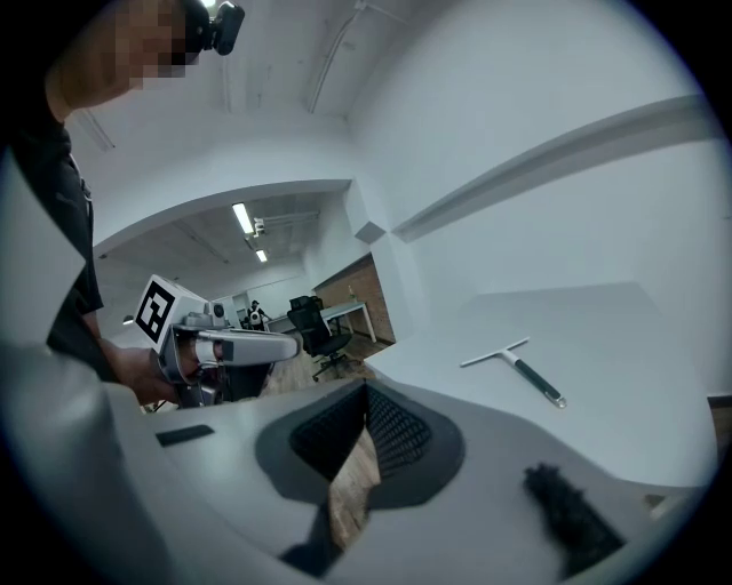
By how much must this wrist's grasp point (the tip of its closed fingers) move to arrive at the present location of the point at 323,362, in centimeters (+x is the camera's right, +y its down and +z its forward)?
(-68.0, 100.3, 238.6)

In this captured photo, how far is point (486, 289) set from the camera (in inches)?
44.58

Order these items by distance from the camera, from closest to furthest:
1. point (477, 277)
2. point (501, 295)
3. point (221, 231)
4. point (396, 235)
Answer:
point (501, 295), point (477, 277), point (396, 235), point (221, 231)

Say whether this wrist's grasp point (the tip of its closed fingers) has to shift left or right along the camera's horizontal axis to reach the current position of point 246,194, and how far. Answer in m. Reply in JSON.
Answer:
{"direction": "left", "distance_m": 1.120}

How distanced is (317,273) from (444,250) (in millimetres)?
4069

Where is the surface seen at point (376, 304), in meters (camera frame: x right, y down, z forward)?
(0.134, 0.170, 2.671)

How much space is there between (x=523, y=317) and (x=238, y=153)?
2.43 m

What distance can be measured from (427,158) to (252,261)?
20.747ft

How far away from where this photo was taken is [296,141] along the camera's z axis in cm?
138.1

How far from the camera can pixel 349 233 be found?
8.272ft

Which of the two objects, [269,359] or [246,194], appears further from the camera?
[246,194]

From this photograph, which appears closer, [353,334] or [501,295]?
[501,295]

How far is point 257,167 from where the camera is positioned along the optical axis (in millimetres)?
1224

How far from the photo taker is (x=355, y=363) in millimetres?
2380

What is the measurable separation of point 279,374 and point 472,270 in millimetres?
3123

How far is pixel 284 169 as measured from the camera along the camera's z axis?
1327 millimetres

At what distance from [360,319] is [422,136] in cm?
294.1

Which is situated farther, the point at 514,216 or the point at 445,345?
the point at 514,216

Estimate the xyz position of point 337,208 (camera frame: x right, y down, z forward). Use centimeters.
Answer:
(-48.9, -138.0, 261.5)

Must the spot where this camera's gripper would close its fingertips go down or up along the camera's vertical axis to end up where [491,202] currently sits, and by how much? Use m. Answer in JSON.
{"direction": "up", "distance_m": 0.644}

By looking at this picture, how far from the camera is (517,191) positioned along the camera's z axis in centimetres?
74.3

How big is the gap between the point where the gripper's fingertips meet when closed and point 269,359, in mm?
109

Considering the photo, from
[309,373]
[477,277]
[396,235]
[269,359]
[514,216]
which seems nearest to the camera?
[269,359]

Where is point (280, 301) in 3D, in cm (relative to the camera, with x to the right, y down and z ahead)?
(-311.0, 26.6, 577.6)

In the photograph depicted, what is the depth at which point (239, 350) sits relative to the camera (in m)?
0.14

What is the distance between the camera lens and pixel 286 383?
7.336 feet

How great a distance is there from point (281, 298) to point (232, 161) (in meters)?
5.22
